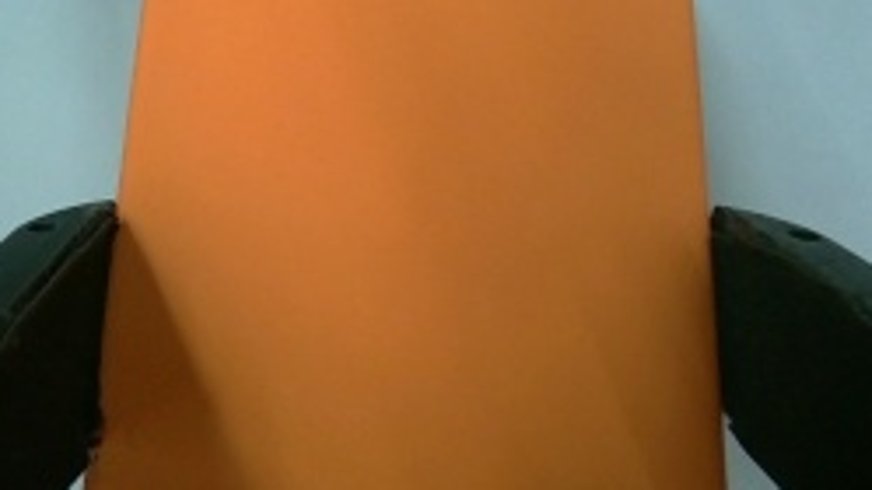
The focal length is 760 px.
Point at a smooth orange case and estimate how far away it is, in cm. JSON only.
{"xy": [411, 390], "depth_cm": 8.0}
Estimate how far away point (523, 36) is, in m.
0.09
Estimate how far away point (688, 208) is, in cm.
8.5
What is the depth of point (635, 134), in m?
0.09
